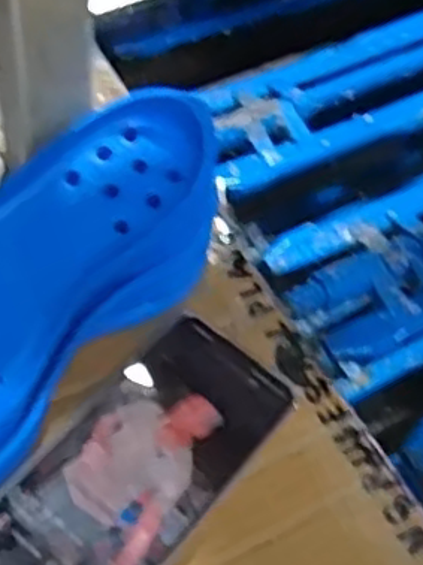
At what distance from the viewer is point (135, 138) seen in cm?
42.5

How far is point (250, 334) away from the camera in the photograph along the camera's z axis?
1.501 ft

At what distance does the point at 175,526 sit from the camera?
0.39m

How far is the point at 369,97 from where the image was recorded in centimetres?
64.1

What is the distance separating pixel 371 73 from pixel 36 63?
0.33m

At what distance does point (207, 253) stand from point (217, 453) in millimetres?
112

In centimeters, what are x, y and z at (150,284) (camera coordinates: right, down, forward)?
(-3.1, 0.1, 42.8)

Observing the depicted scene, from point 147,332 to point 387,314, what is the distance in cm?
16.0

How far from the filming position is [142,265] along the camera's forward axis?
41.8 centimetres

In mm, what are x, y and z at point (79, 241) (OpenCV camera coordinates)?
(-63, -20, 412)

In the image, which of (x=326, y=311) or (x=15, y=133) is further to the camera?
(x=326, y=311)

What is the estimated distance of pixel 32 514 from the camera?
0.38 metres

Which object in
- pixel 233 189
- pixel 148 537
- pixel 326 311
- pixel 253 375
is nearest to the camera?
pixel 148 537

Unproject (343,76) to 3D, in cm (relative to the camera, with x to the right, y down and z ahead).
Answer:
(9.8, -15.3, 64.2)

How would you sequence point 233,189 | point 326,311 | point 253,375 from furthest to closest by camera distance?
point 233,189 → point 326,311 → point 253,375

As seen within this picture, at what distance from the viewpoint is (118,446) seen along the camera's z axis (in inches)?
15.80

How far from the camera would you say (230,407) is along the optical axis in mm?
418

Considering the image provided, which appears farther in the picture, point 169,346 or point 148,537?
point 169,346

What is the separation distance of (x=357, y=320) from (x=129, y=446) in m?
0.18

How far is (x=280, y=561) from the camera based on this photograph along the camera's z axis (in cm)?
39.8

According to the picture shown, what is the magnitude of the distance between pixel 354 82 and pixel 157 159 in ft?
0.88

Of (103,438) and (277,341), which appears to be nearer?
(103,438)

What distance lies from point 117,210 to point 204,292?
7.2 cm
